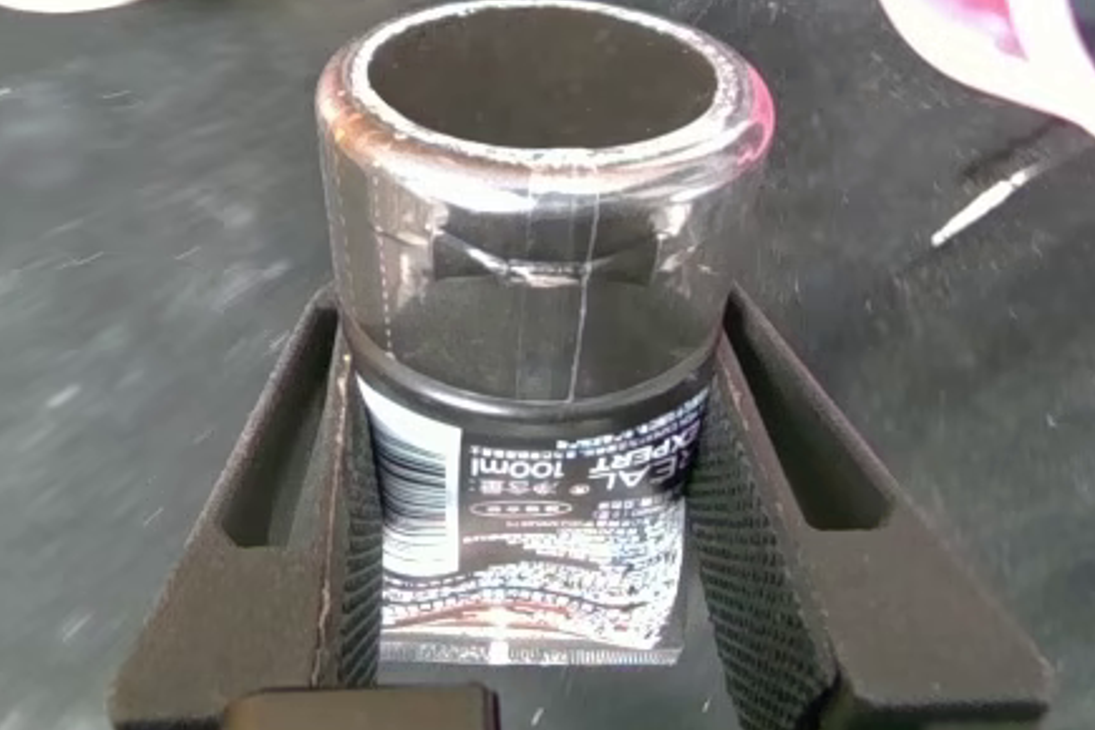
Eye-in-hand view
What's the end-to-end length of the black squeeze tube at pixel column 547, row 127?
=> Maybe 86 millimeters.
